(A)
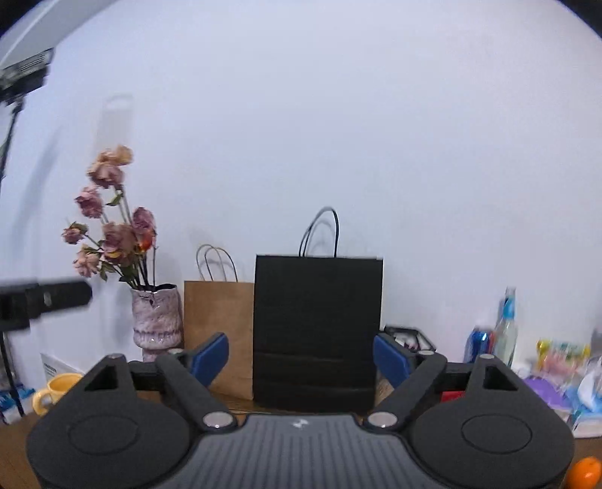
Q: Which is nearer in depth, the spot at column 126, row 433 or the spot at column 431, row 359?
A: The spot at column 126, row 433
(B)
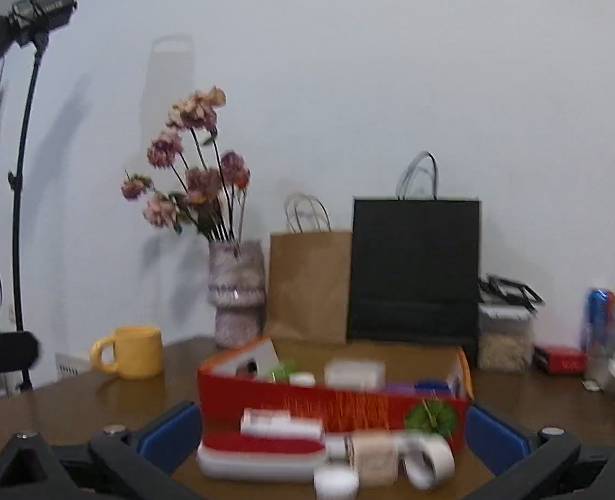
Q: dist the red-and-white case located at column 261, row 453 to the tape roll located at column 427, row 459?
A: Approx. 15.8 centimeters
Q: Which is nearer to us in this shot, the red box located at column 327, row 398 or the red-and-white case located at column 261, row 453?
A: The red-and-white case
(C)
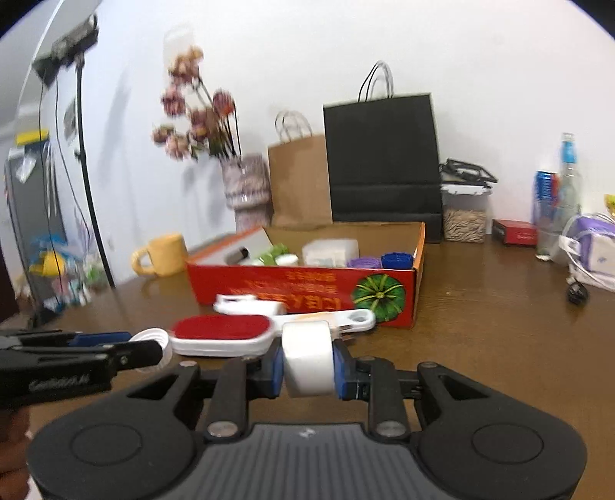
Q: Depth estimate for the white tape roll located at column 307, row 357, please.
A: Approx. 12.3 centimeters
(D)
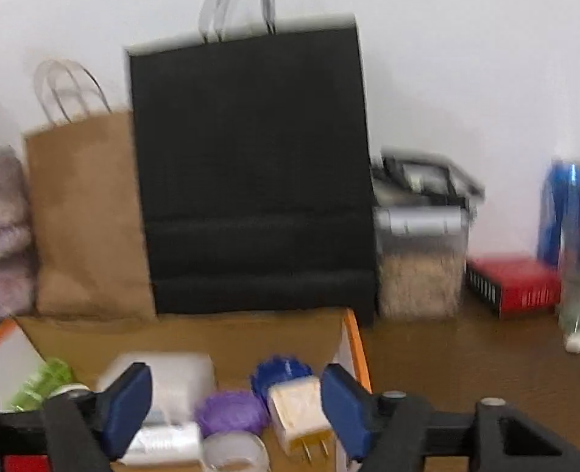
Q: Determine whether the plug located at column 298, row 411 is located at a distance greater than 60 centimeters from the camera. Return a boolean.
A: False
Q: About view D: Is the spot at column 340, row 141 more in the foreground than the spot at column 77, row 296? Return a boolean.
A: True
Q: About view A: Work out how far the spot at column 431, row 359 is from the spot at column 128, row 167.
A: Approx. 92.6 centimeters
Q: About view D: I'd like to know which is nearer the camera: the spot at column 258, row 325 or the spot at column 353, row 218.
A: The spot at column 258, row 325
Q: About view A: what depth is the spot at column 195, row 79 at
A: Approx. 65.9 centimeters
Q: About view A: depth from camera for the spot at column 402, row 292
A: Approx. 60.8 centimeters
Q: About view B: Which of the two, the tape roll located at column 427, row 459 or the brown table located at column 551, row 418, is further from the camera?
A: The brown table
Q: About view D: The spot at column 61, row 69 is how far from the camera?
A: Approx. 55.3 centimeters
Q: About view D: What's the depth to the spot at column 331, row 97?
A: Approx. 43.1 centimeters
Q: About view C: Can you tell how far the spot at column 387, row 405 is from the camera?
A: Approx. 6.8 centimeters
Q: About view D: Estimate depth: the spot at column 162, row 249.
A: Approx. 49.6 centimeters
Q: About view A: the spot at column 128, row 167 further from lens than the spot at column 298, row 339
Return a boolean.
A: True
